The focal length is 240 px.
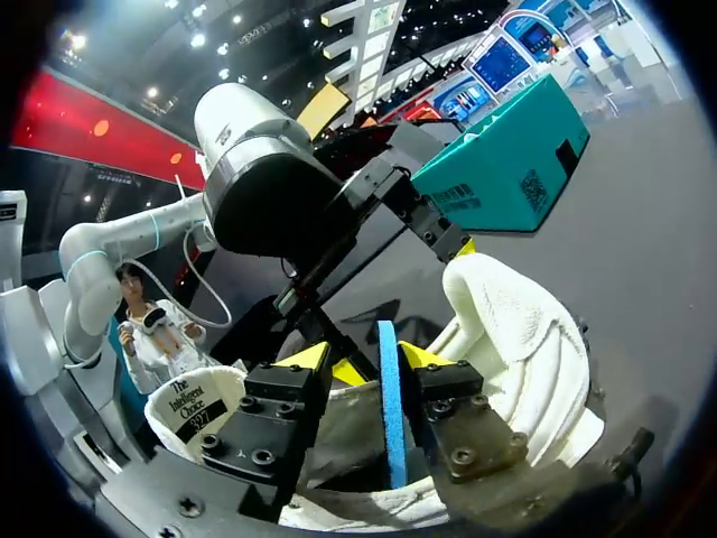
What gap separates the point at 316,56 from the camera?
459.4 centimetres

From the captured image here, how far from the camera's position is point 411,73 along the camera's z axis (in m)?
6.016

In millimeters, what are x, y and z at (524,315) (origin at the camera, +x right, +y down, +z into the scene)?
(54, 19, 65)

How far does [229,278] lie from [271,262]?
1.919 ft

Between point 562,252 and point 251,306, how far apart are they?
2788mm

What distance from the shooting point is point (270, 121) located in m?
0.163

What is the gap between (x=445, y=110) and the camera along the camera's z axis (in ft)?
19.375

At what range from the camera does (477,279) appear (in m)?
0.077

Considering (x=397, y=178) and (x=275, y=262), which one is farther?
(x=275, y=262)

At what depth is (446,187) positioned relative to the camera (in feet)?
1.219

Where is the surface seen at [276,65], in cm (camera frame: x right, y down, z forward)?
(-215.2, -473.9, 413.4)

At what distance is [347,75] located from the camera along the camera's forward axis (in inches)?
224.80

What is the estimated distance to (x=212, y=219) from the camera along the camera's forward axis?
0.102 m

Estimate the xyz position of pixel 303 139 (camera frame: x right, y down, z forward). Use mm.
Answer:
(-55, -109, 195)

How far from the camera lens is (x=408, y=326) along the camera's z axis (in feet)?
1.055

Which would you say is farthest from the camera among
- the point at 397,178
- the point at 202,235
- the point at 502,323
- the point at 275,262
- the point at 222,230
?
the point at 275,262

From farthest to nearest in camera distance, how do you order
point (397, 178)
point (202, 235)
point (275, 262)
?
point (275, 262), point (202, 235), point (397, 178)

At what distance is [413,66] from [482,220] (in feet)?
27.762

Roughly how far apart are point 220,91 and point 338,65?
7.516 meters

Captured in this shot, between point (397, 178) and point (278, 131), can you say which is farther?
point (278, 131)

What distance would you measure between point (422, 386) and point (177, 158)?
6.650 metres

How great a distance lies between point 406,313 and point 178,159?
21.462ft

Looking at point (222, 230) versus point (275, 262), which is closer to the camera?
point (222, 230)
